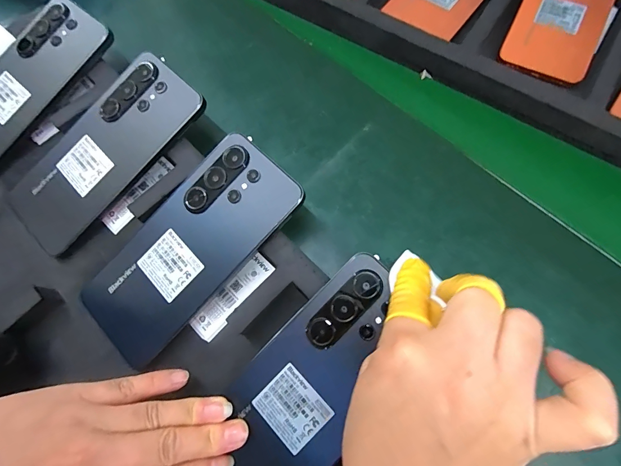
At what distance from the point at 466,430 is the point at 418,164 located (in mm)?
212

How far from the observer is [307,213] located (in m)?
0.281

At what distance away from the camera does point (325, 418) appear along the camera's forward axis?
204 millimetres

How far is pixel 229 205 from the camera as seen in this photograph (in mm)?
241

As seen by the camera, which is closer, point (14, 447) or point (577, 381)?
point (577, 381)

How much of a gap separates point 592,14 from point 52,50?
0.502 metres

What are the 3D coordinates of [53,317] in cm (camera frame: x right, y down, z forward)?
(-19.0, 6.2, 25.2)

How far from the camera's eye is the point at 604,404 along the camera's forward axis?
122mm

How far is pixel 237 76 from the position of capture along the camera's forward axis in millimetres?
322

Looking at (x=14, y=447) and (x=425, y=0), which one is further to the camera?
(x=425, y=0)

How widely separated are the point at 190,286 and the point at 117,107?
0.160m

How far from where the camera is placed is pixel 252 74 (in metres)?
0.320

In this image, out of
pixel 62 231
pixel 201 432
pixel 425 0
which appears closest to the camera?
pixel 201 432

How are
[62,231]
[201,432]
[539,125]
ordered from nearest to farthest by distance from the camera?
[201,432] → [62,231] → [539,125]

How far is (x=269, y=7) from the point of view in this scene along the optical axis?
1.191 ft

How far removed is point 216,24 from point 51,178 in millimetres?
208

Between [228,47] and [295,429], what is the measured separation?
1.080 feet

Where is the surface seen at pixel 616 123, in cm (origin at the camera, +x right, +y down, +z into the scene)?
(25.2, -9.0, 28.0)

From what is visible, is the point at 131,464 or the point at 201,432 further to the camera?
the point at 201,432

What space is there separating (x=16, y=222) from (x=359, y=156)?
0.286 meters

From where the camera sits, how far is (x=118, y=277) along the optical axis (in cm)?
24.5

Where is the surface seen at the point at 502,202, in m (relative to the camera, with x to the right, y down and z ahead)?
(0.153, -0.024, 0.271)

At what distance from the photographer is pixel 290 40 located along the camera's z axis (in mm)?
340
